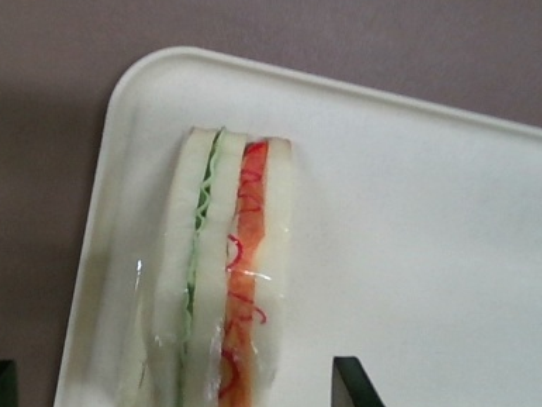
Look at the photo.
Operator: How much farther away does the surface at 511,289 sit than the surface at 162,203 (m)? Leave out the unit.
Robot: 0.040
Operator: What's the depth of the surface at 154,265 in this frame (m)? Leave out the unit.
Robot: 0.220
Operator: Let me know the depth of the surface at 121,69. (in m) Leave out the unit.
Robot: 0.245
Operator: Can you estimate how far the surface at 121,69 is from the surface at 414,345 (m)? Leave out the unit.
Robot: 0.204
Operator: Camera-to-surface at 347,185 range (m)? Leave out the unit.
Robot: 0.270
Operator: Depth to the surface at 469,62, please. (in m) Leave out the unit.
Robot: 0.267
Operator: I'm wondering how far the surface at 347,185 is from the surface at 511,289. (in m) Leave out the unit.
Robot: 0.108
